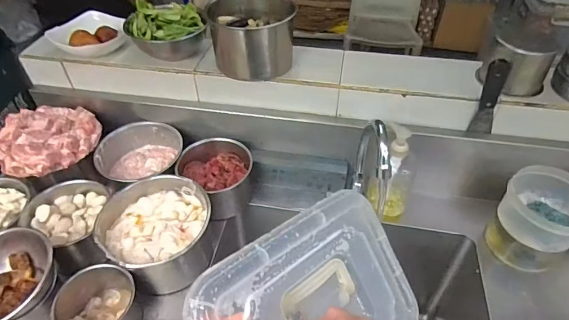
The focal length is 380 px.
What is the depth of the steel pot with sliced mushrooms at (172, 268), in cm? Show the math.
Edges: (93, 236), (211, 236)
Actual size ≈ 21.2 cm
Size in the image = 211 − 93 = 118 px
Depth = focal length × actual size ÷ size in the image = 380 × 21.2 ÷ 118 = 68.3 cm
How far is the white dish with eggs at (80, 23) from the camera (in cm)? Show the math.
Edges: (60, 49), (124, 18)
Actual size ≈ 14.1 cm
Size in the image = √((124 − 60)² + (49 − 18)²) = 71 px
Depth = focal length × actual size ÷ size in the image = 380 × 14.1 ÷ 71 = 75.5 cm
